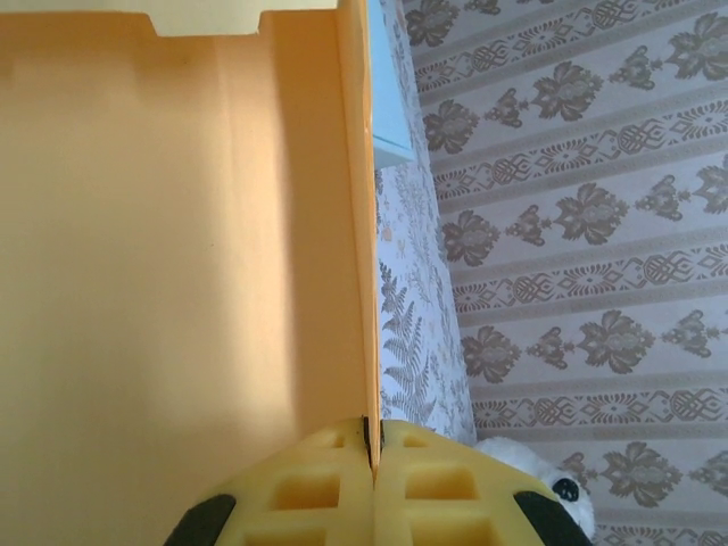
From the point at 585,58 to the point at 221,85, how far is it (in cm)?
49.4

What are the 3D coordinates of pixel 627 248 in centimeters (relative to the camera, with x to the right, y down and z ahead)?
(27.9, -2.6, 47.3)

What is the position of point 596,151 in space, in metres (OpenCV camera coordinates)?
(0.252, -0.133, 0.485)

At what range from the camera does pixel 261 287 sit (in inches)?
5.33

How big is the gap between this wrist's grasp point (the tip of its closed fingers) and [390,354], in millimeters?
229

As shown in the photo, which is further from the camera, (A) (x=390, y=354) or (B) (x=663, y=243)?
(B) (x=663, y=243)

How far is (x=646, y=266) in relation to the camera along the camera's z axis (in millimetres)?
466

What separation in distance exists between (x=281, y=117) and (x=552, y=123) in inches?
17.93

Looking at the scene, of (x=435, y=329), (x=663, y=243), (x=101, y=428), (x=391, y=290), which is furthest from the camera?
(x=663, y=243)

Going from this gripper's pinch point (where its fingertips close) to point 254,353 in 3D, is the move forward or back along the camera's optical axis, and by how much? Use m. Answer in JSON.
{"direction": "forward", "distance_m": 0.041}

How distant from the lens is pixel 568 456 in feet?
1.628

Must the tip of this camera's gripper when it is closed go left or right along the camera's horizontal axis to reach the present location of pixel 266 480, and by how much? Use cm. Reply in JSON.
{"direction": "left", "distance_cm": 1.6}

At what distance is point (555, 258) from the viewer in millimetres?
502

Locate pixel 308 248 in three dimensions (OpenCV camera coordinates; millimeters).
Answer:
(-18, -8, 139)

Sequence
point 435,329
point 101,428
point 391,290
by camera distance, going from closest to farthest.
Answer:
1. point 101,428
2. point 391,290
3. point 435,329

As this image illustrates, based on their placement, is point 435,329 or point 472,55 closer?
point 435,329

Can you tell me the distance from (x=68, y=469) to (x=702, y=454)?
550mm

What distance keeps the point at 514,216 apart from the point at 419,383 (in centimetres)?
25.6

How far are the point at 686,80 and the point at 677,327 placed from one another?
0.254 meters

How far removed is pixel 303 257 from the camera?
139 millimetres

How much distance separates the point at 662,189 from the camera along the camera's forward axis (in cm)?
46.0

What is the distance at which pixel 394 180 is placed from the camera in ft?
1.290

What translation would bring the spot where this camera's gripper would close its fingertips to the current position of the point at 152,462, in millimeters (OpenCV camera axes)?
(-61, 17, 29)

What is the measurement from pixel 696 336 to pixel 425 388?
29.7 centimetres

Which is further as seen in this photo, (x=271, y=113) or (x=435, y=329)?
(x=435, y=329)

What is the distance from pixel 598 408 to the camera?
48.3 cm

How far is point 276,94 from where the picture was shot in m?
0.133
